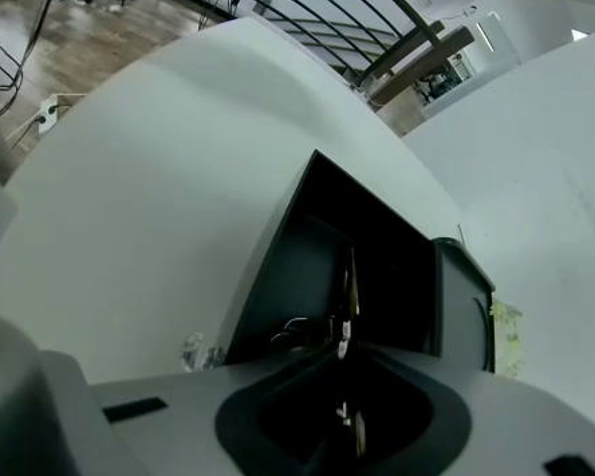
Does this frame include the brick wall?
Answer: no
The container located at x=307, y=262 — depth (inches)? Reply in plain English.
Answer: That's 6.3 in.
